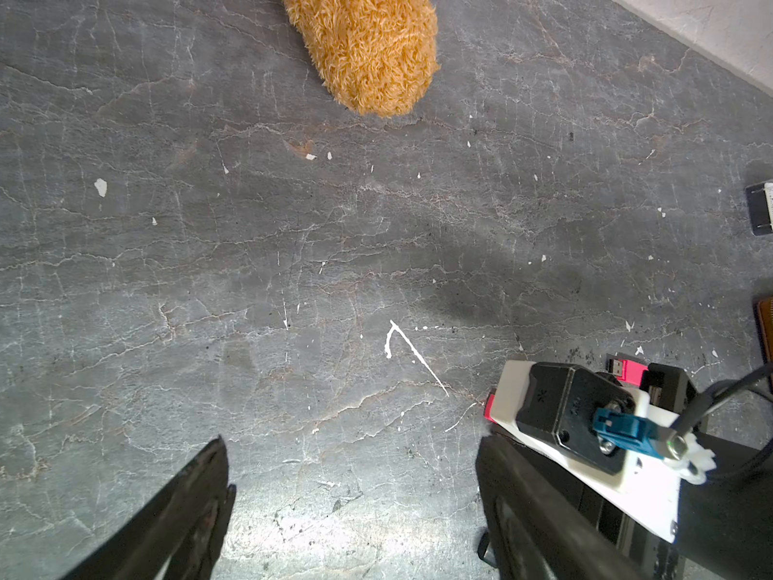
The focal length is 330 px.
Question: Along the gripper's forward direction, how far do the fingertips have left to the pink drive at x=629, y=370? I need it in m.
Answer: 0.160 meters along the approach axis.

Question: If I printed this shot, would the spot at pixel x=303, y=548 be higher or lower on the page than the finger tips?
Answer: The spot at pixel x=303, y=548 is lower in the shot.

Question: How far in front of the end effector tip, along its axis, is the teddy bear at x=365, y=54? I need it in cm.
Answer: Approximately 14.8 centimeters.

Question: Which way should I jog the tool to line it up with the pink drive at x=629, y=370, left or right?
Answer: Right.

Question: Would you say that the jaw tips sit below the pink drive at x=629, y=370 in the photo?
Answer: Yes.

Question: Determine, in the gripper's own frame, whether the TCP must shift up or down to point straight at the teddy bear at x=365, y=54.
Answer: In gripper coordinates, the vertical direction toward the teddy bear at x=365, y=54 is up.

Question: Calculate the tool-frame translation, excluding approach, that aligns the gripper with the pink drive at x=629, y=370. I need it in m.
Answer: Move the gripper 0.243 meters to the right and 0.111 meters down.

